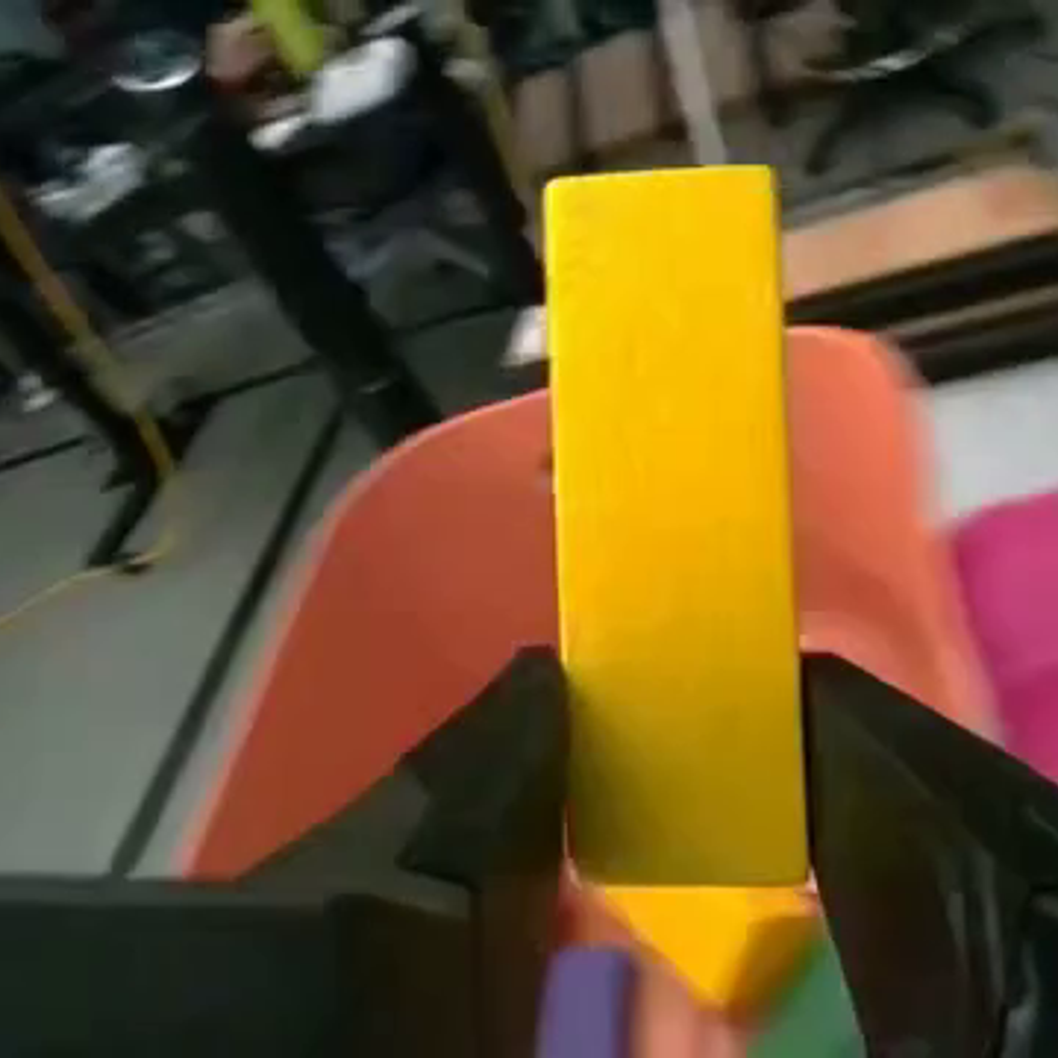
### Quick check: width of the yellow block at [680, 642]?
approximately 24 mm

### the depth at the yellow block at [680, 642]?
approximately 100 mm

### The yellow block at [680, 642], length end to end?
approximately 76 mm

